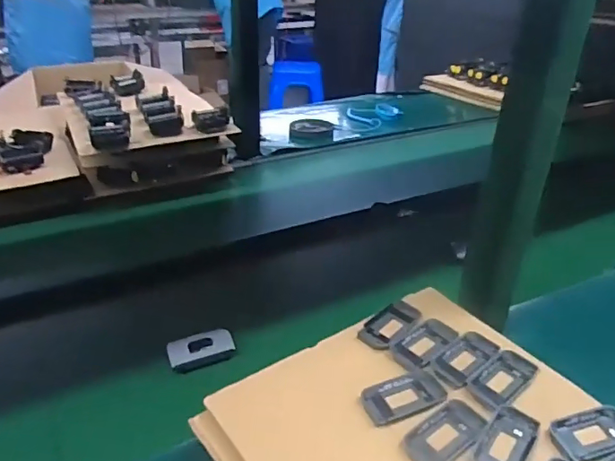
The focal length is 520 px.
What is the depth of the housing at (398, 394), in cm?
47.8
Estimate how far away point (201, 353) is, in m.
0.598
